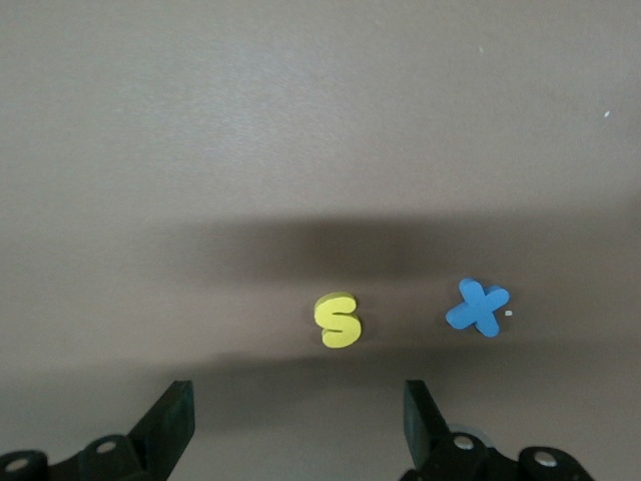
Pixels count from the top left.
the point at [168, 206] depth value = 0.17 metres
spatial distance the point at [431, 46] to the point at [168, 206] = 0.13 metres
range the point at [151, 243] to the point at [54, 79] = 0.08 metres
